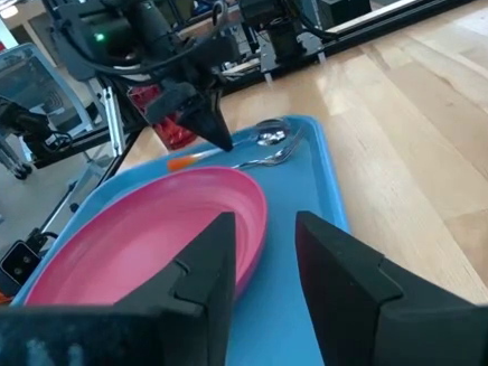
- What is the distance that the fingertips are from the plate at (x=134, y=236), in centimeters?
- About 34 cm
- What is the distance that the fingertips are from the fork, in centimeters?
- About 35 cm
